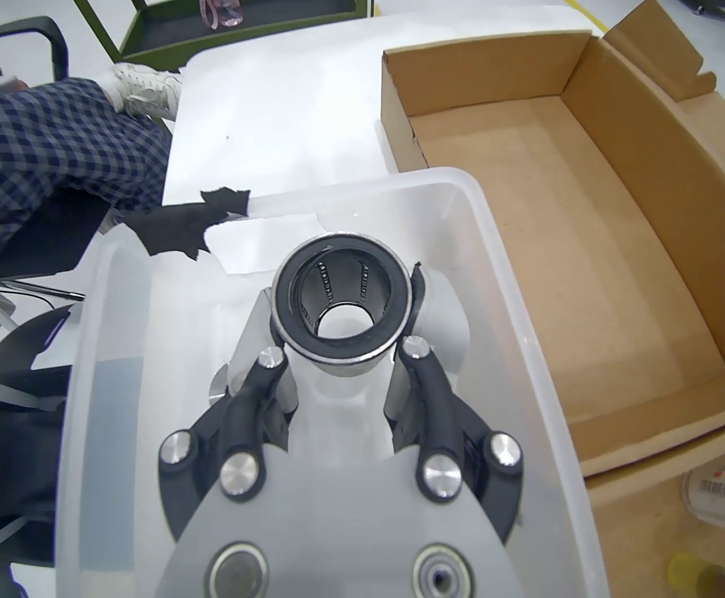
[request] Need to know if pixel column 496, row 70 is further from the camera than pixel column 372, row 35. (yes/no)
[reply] No.
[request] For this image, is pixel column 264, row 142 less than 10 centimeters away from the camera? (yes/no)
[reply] No.
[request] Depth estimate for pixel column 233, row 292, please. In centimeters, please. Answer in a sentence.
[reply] Pixel column 233, row 292 has a depth from the camera of 22.6 centimeters.
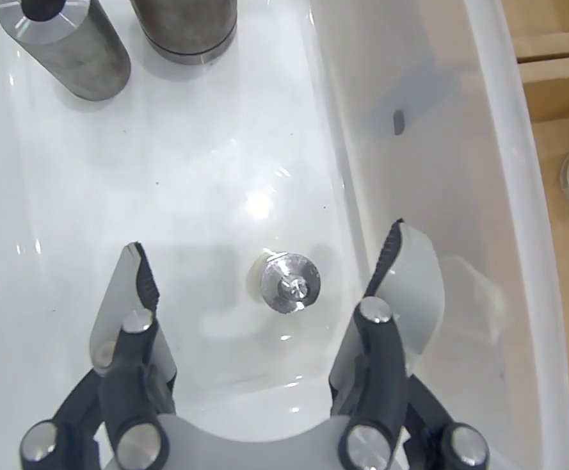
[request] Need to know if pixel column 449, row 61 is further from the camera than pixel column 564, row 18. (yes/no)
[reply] No.
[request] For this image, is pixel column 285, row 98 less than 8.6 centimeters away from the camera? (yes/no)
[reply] No.
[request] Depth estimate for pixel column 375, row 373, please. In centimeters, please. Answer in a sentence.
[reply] Pixel column 375, row 373 has a depth from the camera of 7.2 centimeters.
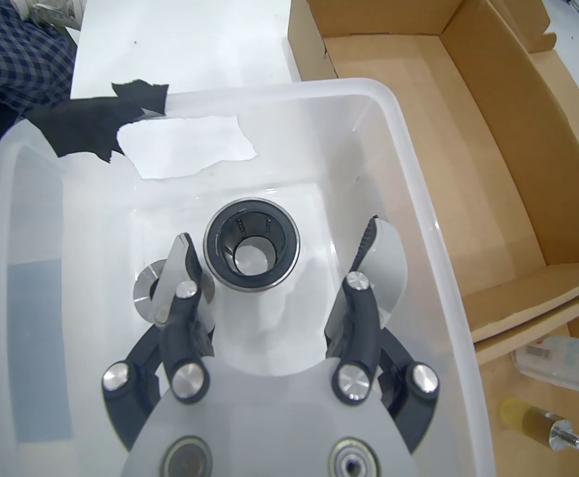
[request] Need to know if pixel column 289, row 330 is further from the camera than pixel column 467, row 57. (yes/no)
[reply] No.
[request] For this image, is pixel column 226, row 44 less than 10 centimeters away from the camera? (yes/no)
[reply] No.
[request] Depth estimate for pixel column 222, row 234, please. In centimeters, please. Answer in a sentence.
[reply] Pixel column 222, row 234 has a depth from the camera of 12.2 centimeters.
